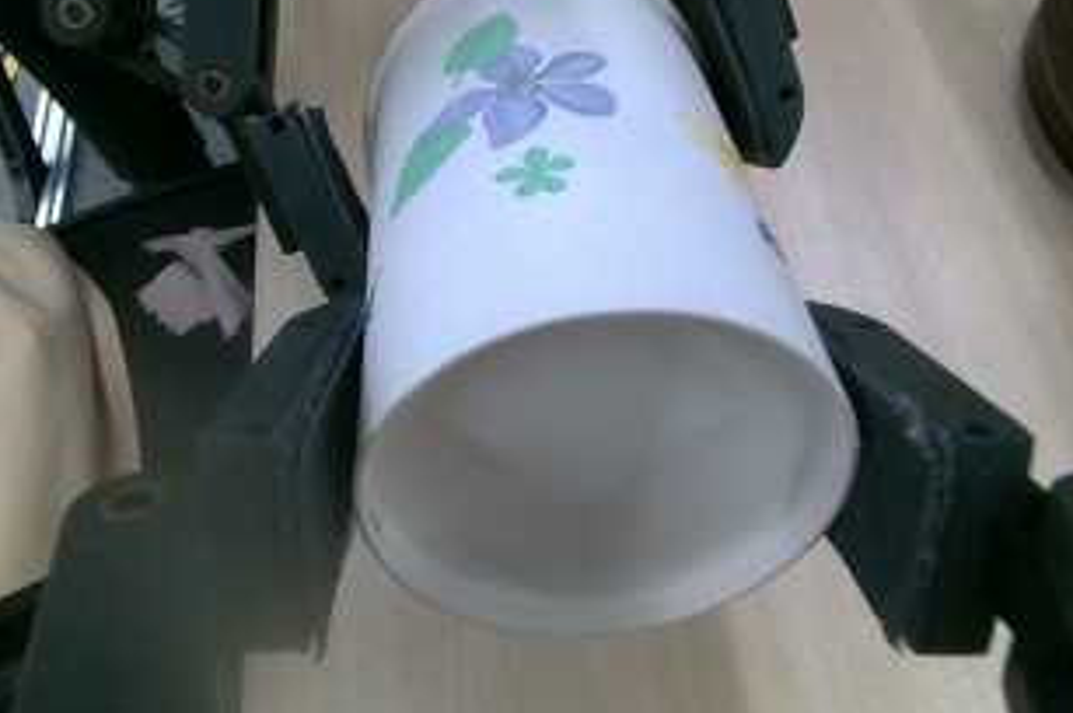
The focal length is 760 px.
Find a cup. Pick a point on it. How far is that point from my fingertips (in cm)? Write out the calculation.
Where the fingertips would meet: pixel (568, 365), depth ≈ 11.2 cm
Cup: pixel (606, 473), depth ≈ 7.3 cm
Ahead = object depth − fingertip depth = 7.3 − 11.2 = -3.9 cm
Right of the fingertips ≈ 0.1 cm
Down from the fingertips ≈ 0.8 cm
Total distance = √(ahead² + right² + down²) = √((-3.9)² + 0.1² + 0.8²) = 4.0 cm
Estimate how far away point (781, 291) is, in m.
0.071
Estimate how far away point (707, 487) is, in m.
0.075
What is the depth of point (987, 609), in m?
0.071
